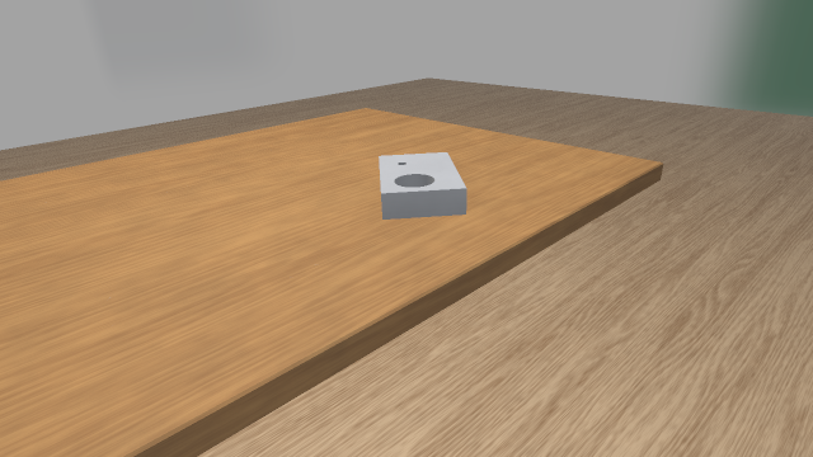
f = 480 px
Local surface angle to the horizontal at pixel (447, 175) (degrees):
0°
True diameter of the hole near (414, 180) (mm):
50 mm
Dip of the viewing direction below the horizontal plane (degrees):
25°
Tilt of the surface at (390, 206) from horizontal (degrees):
90°
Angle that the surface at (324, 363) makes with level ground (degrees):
90°
